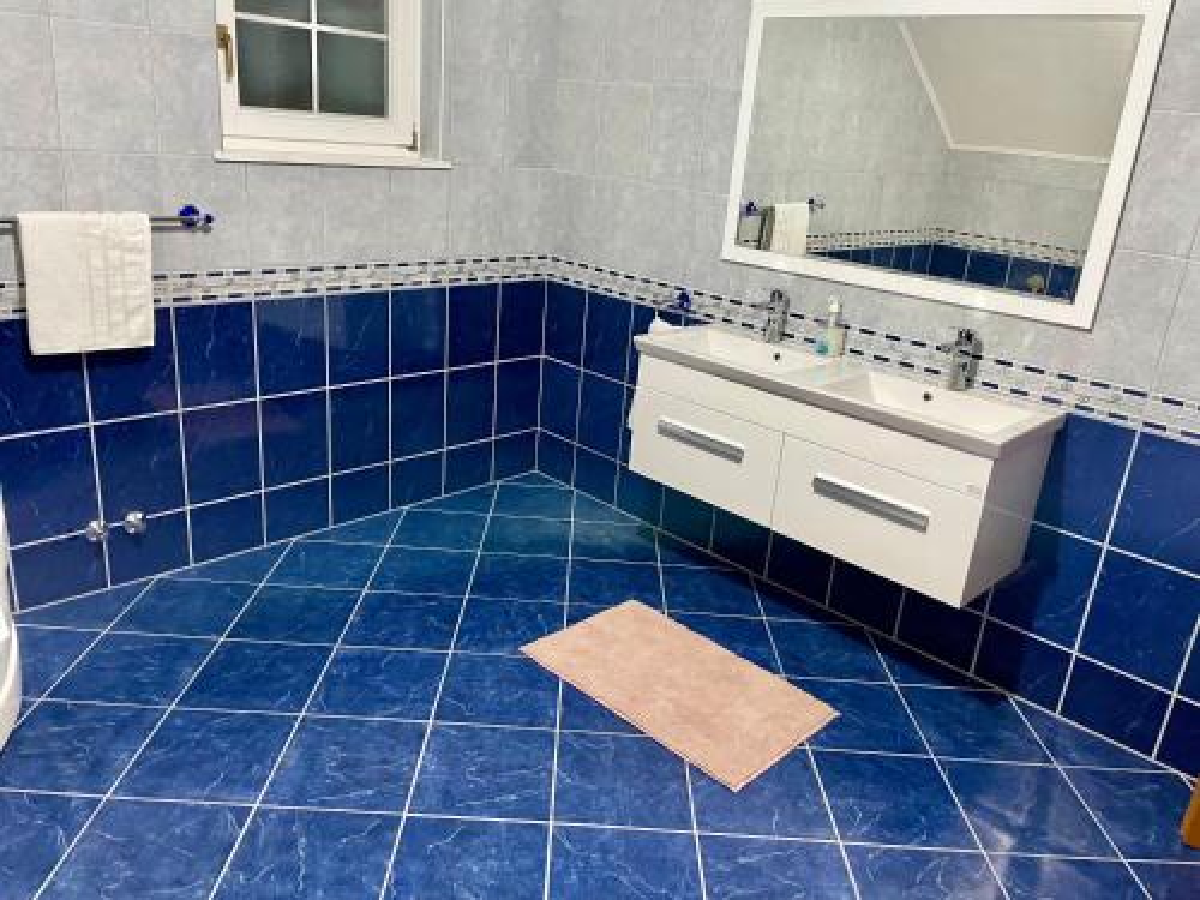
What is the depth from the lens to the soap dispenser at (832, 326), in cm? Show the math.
Opposite edges: (837, 297), (832, 356)
Actual size parallel to the image plane ≈ 17.1 cm
Size in the image = √((837 - 832)² + (356 - 297)²) = 59 px
Focal length ≈ 930 px
Depth = focal length · actual size / size in the image = 930 · 17.1 / 59 = 269.5 cm
